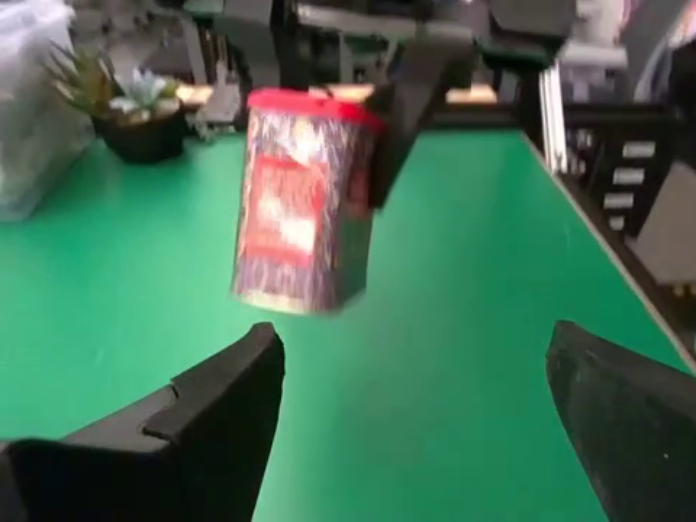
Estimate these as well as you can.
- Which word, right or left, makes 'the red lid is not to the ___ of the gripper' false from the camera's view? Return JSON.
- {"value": "left"}
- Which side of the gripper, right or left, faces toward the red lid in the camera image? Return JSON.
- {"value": "left"}
